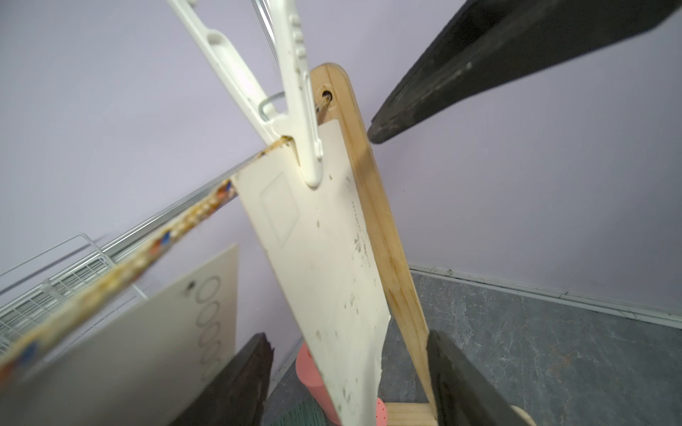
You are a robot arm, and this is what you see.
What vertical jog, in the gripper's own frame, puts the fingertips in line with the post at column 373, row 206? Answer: 2.1 cm up
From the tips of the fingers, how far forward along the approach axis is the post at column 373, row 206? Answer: 7.6 cm
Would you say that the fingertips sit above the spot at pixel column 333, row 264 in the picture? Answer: no
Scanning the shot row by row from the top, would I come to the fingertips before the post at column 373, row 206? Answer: no
